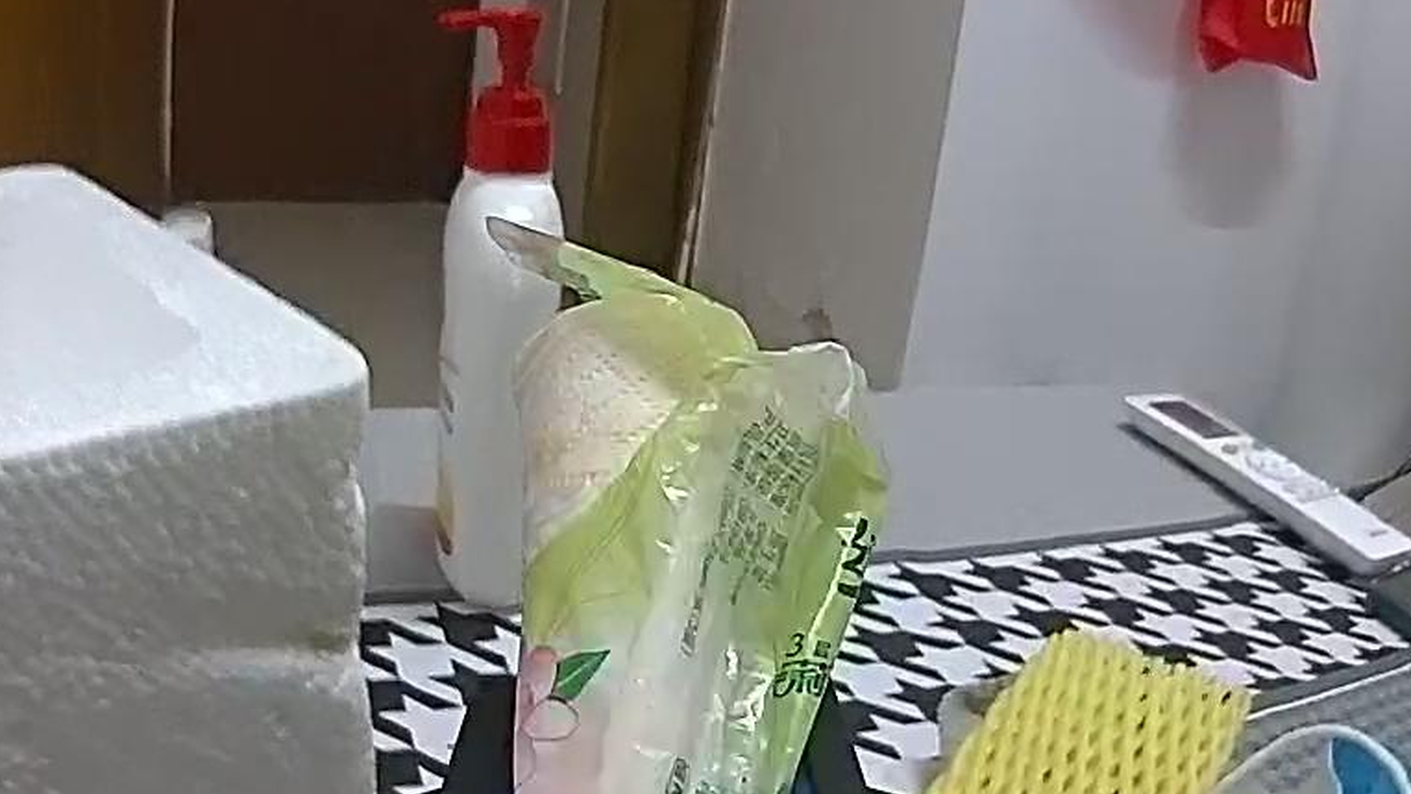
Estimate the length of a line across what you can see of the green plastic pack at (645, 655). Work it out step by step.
Physical size ≈ 2.9 cm
Opposite edges: (523, 656), (834, 654)
Apparent size = √((834 - 523)² + (656 - 654)²) = 311 px
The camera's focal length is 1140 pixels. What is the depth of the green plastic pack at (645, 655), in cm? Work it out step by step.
Depth = focal length × physical size / apparent size = 1140 × 2.9 / 311 = 10.6 cm
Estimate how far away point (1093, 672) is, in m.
0.299
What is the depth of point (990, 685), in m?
0.371
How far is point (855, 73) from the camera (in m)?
1.619
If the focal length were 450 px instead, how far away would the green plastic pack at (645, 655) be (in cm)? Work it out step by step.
Depth = focal length × physical size / apparent size = 450 × 2.9 / 311 = 4.2 cm
